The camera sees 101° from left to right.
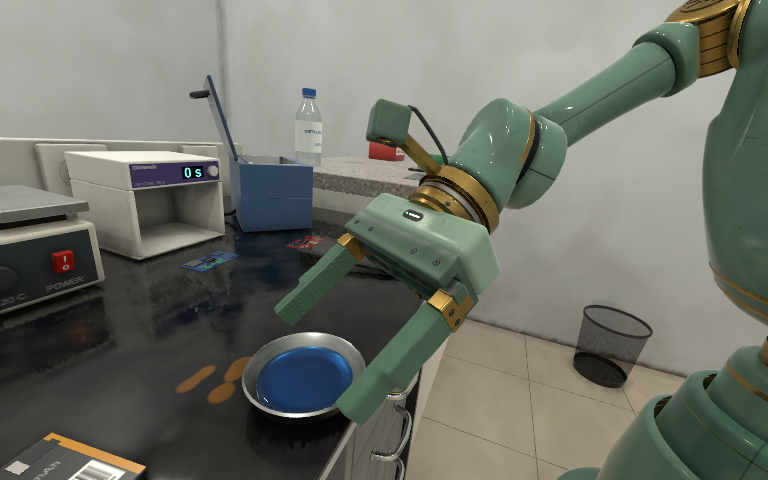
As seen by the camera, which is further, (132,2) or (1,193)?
(132,2)

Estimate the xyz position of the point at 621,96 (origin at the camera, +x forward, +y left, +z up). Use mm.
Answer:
(469, -353, 213)

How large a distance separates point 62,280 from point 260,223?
259mm

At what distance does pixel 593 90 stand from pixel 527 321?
1.51 m

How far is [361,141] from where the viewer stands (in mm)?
1822

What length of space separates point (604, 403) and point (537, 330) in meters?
0.46

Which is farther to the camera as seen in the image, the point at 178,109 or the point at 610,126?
the point at 178,109

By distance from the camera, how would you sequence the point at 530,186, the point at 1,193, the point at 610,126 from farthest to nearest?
the point at 610,126
the point at 1,193
the point at 530,186

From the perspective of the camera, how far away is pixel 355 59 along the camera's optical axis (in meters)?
1.72

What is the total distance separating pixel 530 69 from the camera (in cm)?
143.7

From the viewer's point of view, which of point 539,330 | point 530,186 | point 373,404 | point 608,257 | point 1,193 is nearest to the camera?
point 373,404

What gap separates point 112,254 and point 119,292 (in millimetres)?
120

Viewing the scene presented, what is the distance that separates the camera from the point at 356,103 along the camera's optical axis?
1775 millimetres

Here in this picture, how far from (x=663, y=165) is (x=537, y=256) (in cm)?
63.5

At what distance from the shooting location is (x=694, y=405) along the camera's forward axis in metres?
0.51

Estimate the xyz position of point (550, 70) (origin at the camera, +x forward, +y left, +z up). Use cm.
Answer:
(141.1, -74.3, 75.7)

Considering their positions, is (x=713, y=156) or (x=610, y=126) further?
(x=610, y=126)

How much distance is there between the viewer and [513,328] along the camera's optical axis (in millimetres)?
1776

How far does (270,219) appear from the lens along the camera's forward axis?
1.749 feet

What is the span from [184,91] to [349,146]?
3.293 feet

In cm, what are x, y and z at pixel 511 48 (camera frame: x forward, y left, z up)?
(144.3, -58.2, 87.4)

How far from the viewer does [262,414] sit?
199 millimetres

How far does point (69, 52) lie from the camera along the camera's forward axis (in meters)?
1.35
